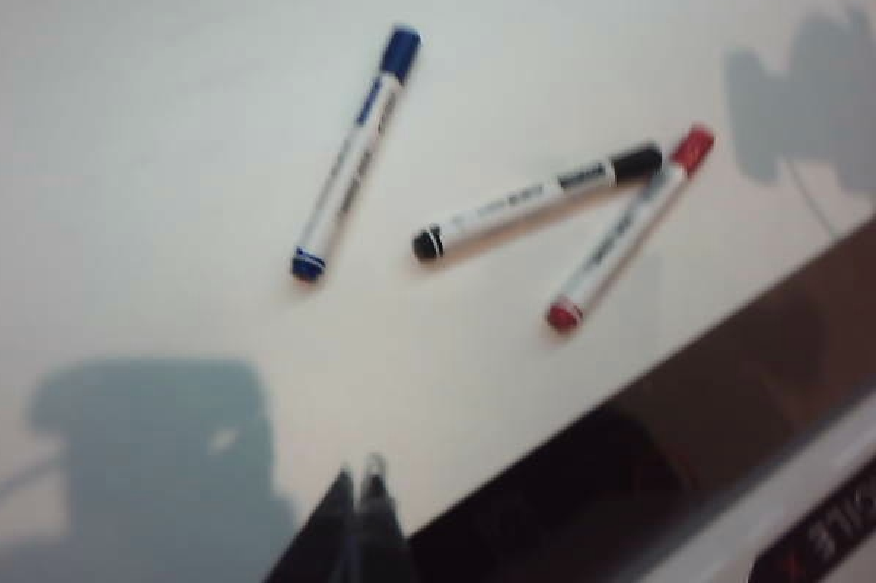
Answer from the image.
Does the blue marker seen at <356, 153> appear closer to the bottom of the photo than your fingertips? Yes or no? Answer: No.
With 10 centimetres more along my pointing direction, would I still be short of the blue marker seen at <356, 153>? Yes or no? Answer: yes
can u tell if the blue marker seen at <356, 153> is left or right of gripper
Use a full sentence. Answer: To reach the blue marker seen at <356, 153>, the hand has to go left.
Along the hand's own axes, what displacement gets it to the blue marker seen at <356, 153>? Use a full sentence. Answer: The TCP reaches the blue marker seen at <356, 153> after a tool-frame translation of 2.5 centimetres to the left, 4.2 centimetres down and 23.5 centimetres forward.
